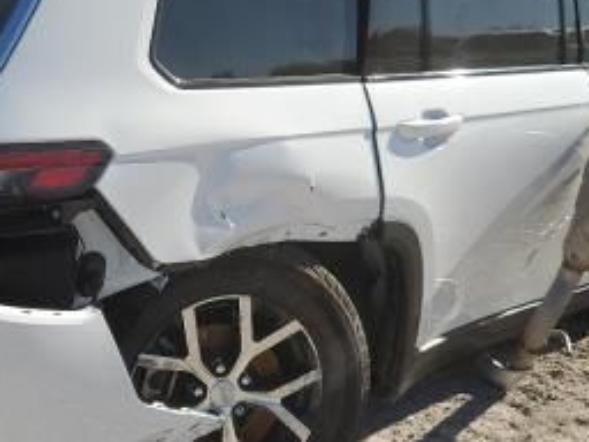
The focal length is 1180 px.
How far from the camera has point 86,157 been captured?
8.42 ft

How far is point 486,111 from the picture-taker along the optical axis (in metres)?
3.59

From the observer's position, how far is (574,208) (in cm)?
404

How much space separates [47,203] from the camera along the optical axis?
2535mm

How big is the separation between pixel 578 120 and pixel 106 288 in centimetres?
191

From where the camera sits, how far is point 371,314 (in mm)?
3505

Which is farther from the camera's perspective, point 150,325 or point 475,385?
point 475,385

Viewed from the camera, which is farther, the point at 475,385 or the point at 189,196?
the point at 475,385

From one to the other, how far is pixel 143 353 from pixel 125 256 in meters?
0.30

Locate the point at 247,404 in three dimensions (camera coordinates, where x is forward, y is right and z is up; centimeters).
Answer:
(314, -13, -48)

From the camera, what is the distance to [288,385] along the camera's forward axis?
10.4ft

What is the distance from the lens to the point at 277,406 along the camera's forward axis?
3.17 meters

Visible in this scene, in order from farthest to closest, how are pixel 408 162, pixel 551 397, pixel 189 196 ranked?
pixel 551 397
pixel 408 162
pixel 189 196

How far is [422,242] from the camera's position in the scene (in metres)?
3.44

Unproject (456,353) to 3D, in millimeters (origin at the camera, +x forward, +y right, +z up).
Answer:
(3881, 520, -426)

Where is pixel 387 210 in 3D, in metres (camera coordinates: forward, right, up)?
(3.25, 0.25, 0.03)

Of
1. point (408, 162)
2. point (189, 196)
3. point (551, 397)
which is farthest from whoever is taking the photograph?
point (551, 397)

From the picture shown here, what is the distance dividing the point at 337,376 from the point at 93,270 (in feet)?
2.87

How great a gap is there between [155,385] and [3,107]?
0.88 metres

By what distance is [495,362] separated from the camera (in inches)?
175

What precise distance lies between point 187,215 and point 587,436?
2006 mm

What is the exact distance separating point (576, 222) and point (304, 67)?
4.04ft

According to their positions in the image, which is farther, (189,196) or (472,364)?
(472,364)
